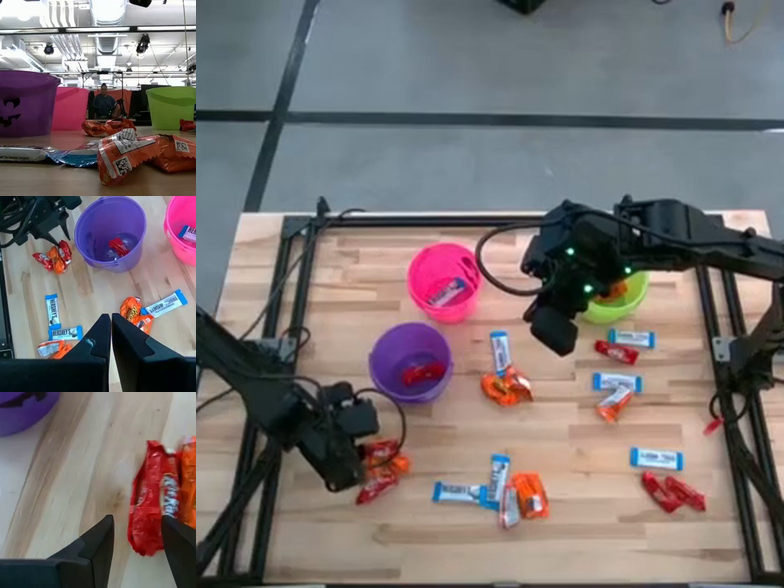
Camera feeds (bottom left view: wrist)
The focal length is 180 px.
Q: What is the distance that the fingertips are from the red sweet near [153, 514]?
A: 1.1 centimetres
